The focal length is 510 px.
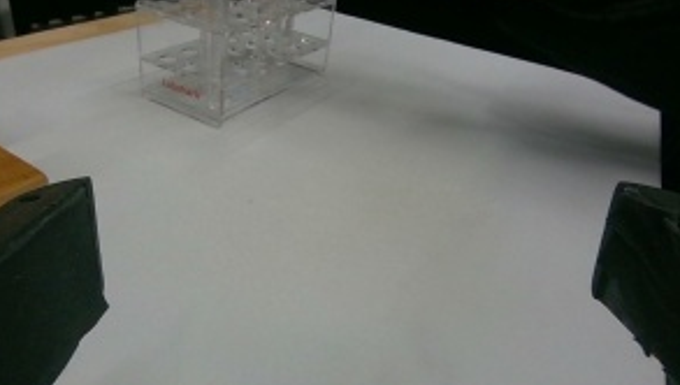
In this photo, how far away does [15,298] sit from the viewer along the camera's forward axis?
0.207 feet

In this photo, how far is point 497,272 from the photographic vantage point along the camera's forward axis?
0.270 m

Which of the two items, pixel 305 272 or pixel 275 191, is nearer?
pixel 305 272

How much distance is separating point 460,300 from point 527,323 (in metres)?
0.031

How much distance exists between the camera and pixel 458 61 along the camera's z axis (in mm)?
565

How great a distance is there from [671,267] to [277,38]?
1.194ft

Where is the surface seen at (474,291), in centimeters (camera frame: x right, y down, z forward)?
(6.5, 4.8, 25.5)

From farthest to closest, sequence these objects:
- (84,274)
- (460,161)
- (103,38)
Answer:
(103,38)
(460,161)
(84,274)

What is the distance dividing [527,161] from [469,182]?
6.6cm

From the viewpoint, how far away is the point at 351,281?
0.812 feet

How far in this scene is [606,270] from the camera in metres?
0.091

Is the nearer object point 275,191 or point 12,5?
point 275,191

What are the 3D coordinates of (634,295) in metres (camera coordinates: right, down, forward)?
(0.047, 0.017, 0.085)

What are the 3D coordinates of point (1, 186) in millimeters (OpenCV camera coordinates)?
(-172, -3, 241)

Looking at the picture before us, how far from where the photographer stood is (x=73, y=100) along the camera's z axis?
36.1 cm

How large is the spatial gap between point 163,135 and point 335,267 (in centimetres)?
16.4

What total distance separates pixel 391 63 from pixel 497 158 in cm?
19.4

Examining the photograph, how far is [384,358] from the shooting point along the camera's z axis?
0.695 feet

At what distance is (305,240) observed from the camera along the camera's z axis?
0.268 meters

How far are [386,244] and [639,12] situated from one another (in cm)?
24.2

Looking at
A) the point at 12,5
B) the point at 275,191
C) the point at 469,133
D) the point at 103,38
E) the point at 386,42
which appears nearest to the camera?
the point at 275,191

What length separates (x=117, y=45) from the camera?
46.9cm

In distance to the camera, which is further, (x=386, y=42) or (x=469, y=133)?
(x=386, y=42)
